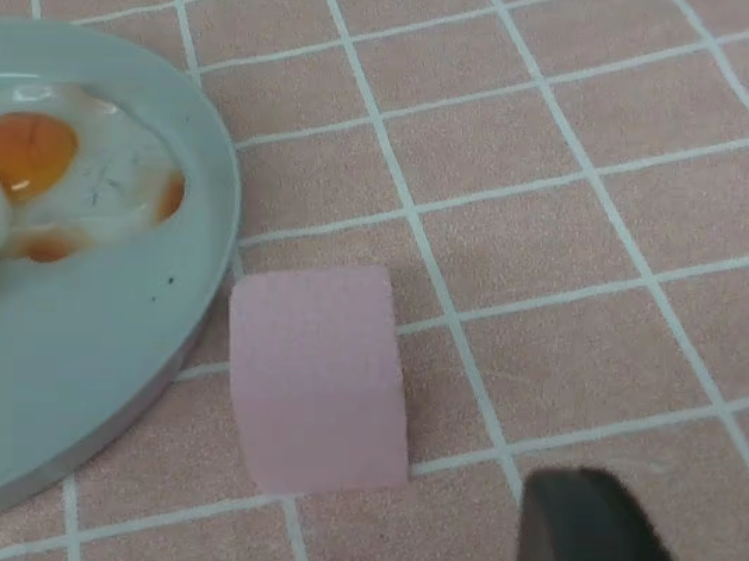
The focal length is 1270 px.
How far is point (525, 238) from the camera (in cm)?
31.9
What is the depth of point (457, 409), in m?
0.28
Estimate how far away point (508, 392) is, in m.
0.29
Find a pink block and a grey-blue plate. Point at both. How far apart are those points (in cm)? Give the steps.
Pink block: at (315, 347), depth: about 25.4 cm
Grey-blue plate: at (48, 361), depth: about 31.1 cm
Gap in the image plane: about 6.1 cm
Depth gap = 31.1 - 25.4 = 5.7 cm
Distance = sqrt(gap in the image plane^2 + depth gap^2) = sqrt(6.1^2 + 5.7^2) = 8.3 cm
